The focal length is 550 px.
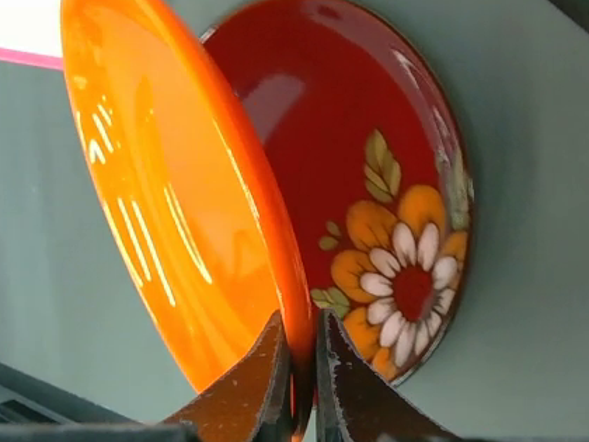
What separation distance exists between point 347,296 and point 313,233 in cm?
2.8

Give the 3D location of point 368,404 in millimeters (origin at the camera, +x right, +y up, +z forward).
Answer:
(11, -28, 82)

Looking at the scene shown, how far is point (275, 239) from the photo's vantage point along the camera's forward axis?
106 mm

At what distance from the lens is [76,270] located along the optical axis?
0.361 meters

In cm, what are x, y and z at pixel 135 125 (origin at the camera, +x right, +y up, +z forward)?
(-5.6, 3.4, 19.9)

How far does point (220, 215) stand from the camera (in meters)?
0.182

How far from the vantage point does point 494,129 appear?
174mm

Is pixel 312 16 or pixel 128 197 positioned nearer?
pixel 312 16

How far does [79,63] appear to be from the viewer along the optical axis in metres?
0.194

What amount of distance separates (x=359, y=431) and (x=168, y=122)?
0.137 metres

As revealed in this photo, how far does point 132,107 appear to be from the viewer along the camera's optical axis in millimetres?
196

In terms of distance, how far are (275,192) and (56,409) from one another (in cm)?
38.4

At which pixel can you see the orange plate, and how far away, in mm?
(174, 184), 198 mm

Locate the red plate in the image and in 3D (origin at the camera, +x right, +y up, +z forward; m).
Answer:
(384, 171), at (0.032, 0.017, 0.192)

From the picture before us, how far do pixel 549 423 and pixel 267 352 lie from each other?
11.5 cm

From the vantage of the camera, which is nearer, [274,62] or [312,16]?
[312,16]

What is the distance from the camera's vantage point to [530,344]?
0.173 m

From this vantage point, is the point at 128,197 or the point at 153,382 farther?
the point at 153,382

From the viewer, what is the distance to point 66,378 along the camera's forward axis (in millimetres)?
390
